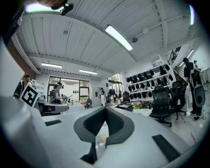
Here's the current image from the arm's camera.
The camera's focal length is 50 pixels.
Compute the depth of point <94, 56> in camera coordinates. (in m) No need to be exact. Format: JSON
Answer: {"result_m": 2.2}
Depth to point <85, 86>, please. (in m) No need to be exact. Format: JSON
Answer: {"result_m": 4.6}
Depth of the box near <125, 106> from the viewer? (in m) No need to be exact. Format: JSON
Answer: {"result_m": 0.7}
